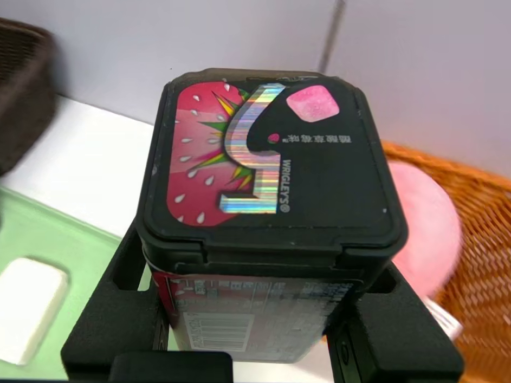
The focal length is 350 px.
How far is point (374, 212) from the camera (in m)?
0.066
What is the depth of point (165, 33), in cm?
34.8
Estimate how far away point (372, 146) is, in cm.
7.5
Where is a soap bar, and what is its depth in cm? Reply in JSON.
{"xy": [7, 328], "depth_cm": 29.8}
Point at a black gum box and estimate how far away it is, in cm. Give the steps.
Pixel: (272, 224)
Edge pixels: (137, 211), (405, 221)
Apparent span = √((405 - 137)² + (221 - 211)²) = 268 px
Actual span ≈ 5.0 cm
Distance from the camera = focal length × actual span / apparent span = 350 × 5.0 / 268 = 6.5 cm
